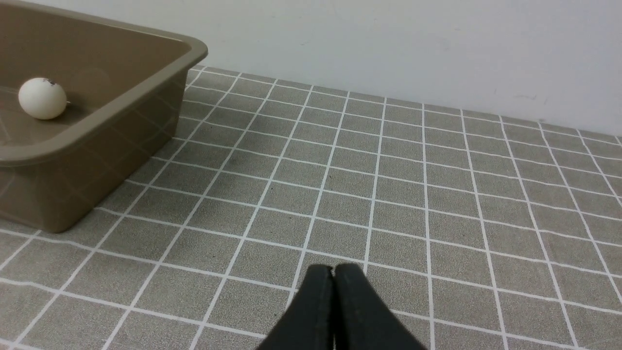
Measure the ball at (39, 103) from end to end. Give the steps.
Physical span ≈ 3.9 cm
Edge pixels: (33, 117), (51, 80)
Span in pixels = √((51 - 33)² + (117 - 80)²) = 41 px
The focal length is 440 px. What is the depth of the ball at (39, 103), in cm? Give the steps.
Distance = focal length × physical span / span in pixels = 440 × 3.9 / 41 = 41.9 cm
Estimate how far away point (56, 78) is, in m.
0.448
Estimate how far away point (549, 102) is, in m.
0.545
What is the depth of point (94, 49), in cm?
42.2
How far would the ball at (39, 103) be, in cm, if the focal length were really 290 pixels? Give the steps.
Distance = focal length × physical span / span in pixels = 290 × 3.9 / 41 = 27.6 cm
